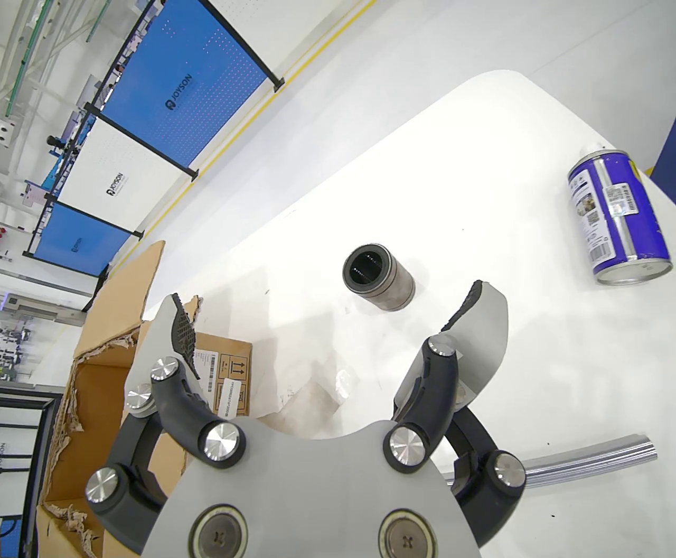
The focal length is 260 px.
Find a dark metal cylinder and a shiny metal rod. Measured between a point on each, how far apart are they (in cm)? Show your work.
Dark metal cylinder: pixel (388, 295), depth: about 24.3 cm
Shiny metal rod: pixel (566, 471), depth: about 15.7 cm
Offset in the image plane: about 15.8 cm
Depth offset = 24.3 - 15.7 = 8.6 cm
Straight-line distance = sqrt(offset in the image plane^2 + depth offset^2) = sqrt(15.8^2 + 8.6^2) = 18.0 cm
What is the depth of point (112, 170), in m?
2.544
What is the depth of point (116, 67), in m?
1.890
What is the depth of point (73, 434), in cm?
39.4
